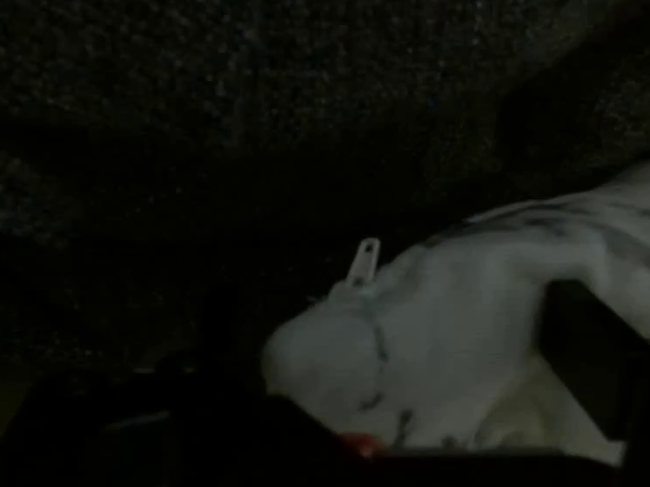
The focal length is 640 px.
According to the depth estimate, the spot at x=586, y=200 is 19 centimeters from the camera.
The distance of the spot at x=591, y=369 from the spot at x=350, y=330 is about 5 centimeters.
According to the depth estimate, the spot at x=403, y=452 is 10 centimeters from the camera.
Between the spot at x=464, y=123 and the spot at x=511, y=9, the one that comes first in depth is the spot at x=511, y=9.
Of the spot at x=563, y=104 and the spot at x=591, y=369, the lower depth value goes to the spot at x=591, y=369.
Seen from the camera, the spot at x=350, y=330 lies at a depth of 14 centimeters.
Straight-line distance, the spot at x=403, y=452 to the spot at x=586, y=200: 12 centimeters.
